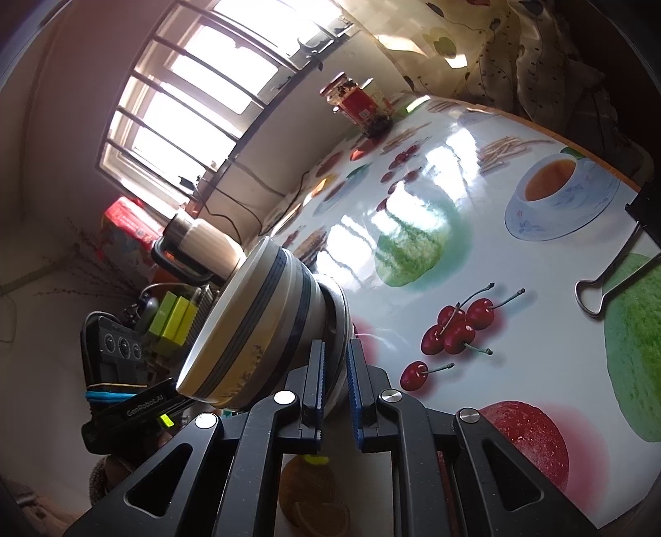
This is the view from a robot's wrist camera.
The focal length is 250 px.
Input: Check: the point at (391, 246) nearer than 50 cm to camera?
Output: Yep.
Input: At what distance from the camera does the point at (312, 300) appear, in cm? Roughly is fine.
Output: 13 cm.
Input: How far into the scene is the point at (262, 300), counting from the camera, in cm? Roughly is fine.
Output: 11 cm.
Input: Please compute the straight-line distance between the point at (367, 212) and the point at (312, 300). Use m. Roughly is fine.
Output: 0.18 m.
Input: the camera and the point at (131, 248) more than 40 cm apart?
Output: Yep.
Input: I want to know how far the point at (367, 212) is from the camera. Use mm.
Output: 280 mm.
